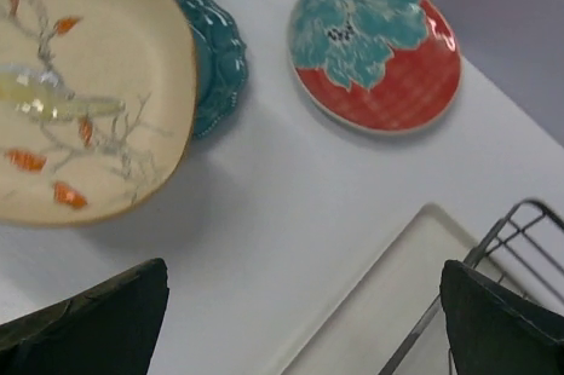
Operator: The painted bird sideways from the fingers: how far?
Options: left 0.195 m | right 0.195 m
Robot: left 0.195 m
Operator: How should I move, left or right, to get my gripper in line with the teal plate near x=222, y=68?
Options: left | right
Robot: left
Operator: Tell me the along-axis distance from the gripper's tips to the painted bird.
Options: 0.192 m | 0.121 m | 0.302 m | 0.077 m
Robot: 0.192 m
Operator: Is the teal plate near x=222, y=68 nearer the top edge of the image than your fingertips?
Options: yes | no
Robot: yes
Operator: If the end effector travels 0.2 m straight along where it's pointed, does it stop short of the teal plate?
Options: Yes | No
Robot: Yes
